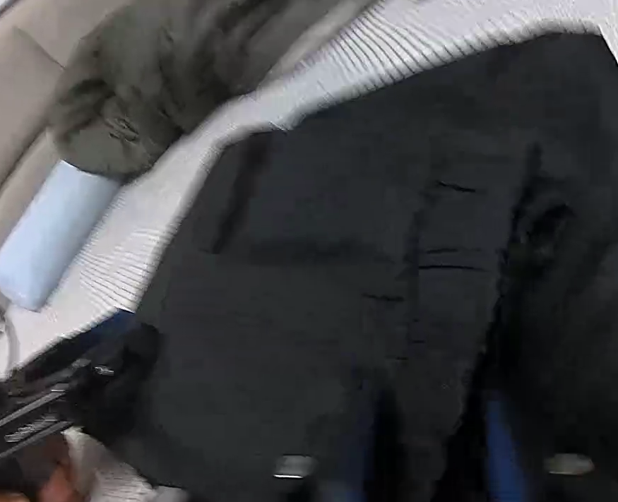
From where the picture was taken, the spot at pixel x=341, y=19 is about 54.4 centimeters away.
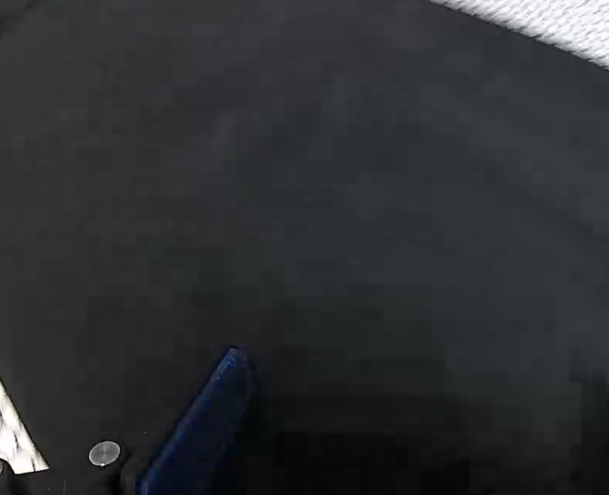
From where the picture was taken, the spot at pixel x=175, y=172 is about 16.6 centimeters away.
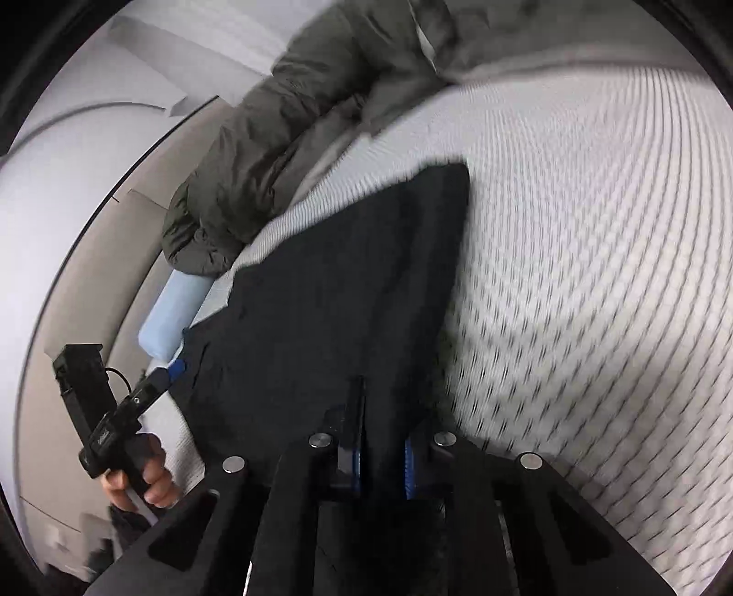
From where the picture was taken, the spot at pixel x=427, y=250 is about 15.8 centimeters away.
